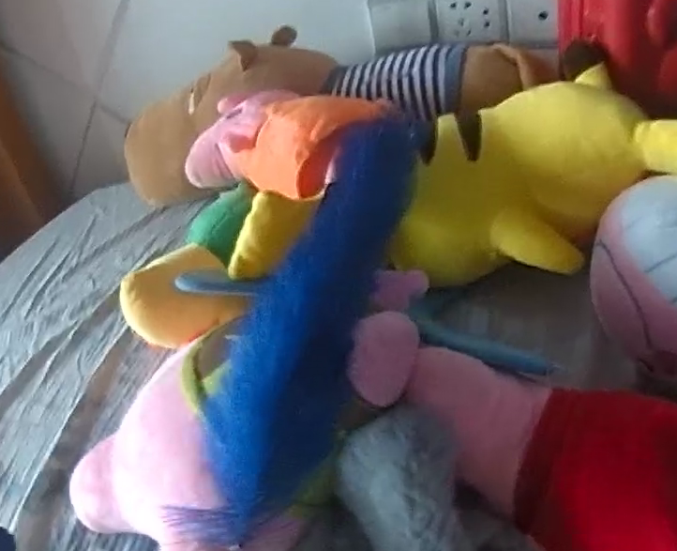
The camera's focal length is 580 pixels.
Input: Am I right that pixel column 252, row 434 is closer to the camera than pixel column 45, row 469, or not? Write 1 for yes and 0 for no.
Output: 1
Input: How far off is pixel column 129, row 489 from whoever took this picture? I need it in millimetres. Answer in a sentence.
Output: It's roughly 286 mm from the lens.
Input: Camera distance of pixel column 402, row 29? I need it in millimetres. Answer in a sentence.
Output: It's roughly 673 mm from the lens.
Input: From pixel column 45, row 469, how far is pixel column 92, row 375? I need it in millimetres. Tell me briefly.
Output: Approximately 99 mm.
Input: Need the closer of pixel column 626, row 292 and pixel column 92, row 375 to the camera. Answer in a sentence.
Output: I'd say pixel column 626, row 292.
